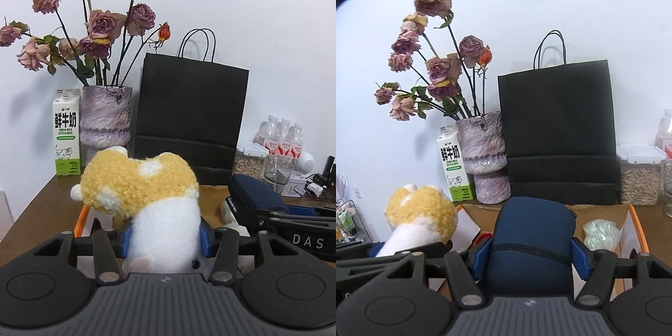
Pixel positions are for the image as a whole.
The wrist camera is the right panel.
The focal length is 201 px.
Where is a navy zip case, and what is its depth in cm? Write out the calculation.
Position in the image: (533, 236)
Edges: (491, 246), (571, 249)
Apparent span = sqrt((571 - 491)^2 + (249 - 246)^2) = 80 px
True span ≈ 5.4 cm
Depth = focal length * true span / apparent span = 201 * 5.4 / 80 = 13.6 cm
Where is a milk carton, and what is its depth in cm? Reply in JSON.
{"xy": [454, 172], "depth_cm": 56.2}
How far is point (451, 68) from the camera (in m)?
0.330
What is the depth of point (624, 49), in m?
0.359
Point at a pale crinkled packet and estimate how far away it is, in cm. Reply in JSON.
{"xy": [601, 234], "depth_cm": 28.9}
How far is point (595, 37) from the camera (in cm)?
36.8
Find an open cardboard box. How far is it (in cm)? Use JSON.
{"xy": [629, 228], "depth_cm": 28.7}
